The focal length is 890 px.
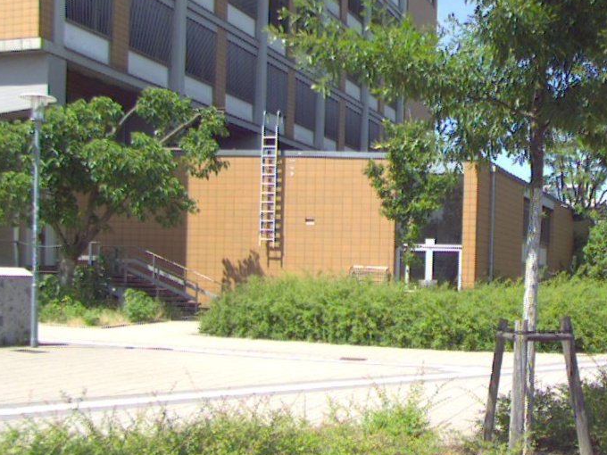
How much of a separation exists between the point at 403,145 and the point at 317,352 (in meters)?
9.50

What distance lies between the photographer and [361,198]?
89.9 feet

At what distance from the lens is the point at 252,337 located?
19601mm

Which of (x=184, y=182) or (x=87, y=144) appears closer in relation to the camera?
(x=87, y=144)

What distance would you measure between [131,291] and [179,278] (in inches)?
128

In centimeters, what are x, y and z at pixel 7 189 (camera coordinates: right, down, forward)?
(-761, -90, 2367)

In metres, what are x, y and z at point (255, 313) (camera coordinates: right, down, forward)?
(-1.09, 1.90, 20.37)

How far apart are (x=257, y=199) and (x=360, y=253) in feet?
12.3

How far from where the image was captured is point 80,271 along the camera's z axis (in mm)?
27026

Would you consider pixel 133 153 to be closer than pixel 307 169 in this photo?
Yes

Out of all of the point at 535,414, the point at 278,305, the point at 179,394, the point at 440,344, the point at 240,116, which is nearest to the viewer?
the point at 535,414

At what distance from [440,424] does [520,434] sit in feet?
7.12

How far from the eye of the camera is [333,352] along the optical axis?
55.2ft

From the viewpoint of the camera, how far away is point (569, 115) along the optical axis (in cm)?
676

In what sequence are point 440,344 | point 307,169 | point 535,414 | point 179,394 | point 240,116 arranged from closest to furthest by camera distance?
point 535,414 < point 179,394 < point 440,344 < point 307,169 < point 240,116

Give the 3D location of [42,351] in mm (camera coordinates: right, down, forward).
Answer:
(-4147, 1917, 14386)

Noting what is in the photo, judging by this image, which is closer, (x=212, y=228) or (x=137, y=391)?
(x=137, y=391)

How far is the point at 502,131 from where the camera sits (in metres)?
6.91

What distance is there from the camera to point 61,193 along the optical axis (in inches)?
994

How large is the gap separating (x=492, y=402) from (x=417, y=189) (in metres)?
13.3

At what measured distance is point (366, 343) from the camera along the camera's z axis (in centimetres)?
1876

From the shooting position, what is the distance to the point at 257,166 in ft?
93.4

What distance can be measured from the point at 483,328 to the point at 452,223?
1496cm
